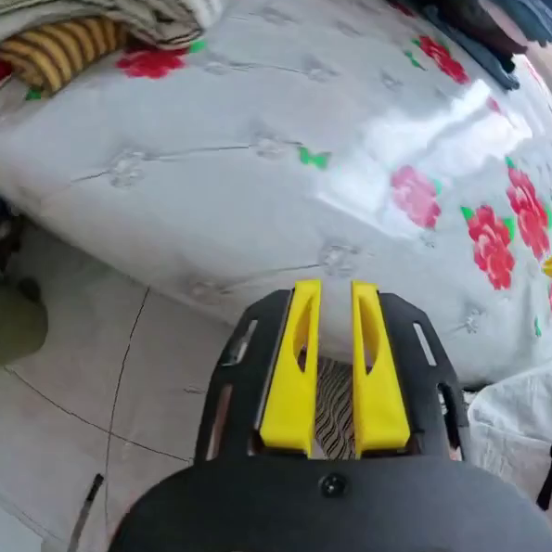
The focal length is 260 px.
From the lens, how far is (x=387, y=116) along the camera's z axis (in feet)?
0.59

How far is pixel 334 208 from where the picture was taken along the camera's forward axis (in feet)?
0.51

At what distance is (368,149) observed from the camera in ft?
0.56

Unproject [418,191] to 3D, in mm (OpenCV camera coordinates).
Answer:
(105, -66, 171)

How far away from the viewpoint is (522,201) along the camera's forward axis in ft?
0.71

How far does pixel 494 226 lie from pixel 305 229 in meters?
0.20

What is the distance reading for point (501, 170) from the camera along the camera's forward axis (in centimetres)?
21.5

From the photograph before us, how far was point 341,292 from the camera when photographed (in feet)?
0.51

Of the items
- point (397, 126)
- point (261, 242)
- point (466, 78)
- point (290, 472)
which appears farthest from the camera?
point (466, 78)

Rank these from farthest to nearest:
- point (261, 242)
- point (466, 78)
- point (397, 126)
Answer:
point (466, 78) > point (397, 126) > point (261, 242)

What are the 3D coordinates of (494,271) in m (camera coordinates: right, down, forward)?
(0.192, -0.006, 0.178)

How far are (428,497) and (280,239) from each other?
5.33 inches

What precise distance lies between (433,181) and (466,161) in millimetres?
70

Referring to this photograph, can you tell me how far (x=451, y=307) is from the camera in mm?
163

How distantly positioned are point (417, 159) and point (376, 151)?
41 millimetres

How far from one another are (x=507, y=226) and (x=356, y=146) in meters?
0.19

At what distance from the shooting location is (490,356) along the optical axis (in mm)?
174

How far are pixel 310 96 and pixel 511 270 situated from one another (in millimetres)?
245

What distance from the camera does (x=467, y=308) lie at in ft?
0.55

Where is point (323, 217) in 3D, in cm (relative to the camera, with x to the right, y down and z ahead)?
(2.8, -3.5, 15.4)

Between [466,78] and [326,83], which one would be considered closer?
[326,83]

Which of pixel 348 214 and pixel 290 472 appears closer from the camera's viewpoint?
pixel 290 472

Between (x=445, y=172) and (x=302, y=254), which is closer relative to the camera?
(x=302, y=254)
